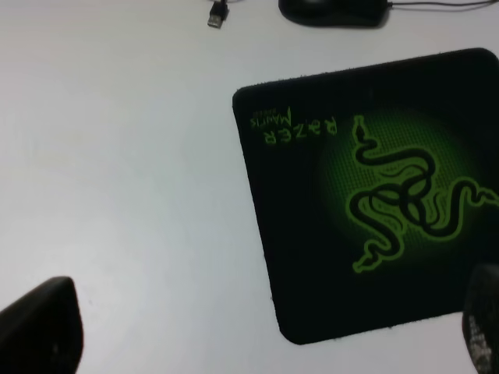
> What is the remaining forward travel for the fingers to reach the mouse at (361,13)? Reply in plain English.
Counting only the direction the gripper points, the mouse at (361,13) is ahead of the jaw tips by 41.4 cm.
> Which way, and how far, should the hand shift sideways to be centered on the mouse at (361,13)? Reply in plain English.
To line the gripper up with the mouse at (361,13), it needs to move 10.8 cm right.
